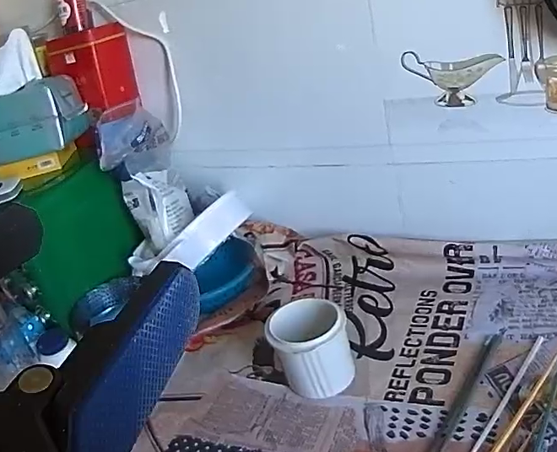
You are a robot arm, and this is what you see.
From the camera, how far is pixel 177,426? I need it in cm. About 59.6 cm.
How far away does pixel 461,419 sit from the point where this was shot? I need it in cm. The camera is 50.2 cm from pixel 461,419.
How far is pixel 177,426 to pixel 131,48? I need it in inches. I'd say 22.6 in.
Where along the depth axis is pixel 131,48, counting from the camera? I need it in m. Estimated at 0.805 m.
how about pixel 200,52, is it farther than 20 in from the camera Yes
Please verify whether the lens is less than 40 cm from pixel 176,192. No
